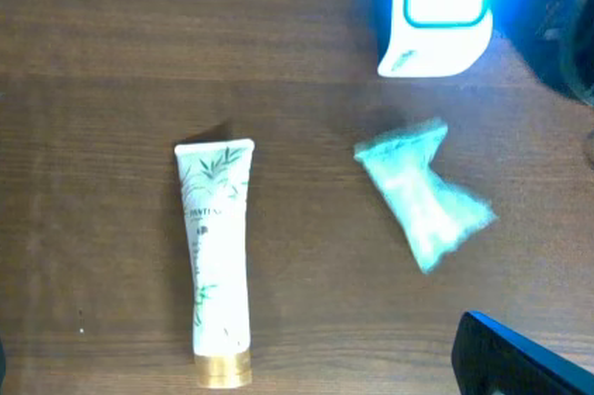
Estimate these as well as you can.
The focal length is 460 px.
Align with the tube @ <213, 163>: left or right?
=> left
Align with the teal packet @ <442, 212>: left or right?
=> right
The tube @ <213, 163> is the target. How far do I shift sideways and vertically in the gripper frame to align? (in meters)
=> left 0.018 m; down 0.097 m
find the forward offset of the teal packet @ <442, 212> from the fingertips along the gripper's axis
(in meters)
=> 0.308 m
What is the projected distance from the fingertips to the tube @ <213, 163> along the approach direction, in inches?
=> 12.0 in
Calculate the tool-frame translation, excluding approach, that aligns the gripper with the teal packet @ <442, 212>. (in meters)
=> right 0.201 m; down 0.149 m
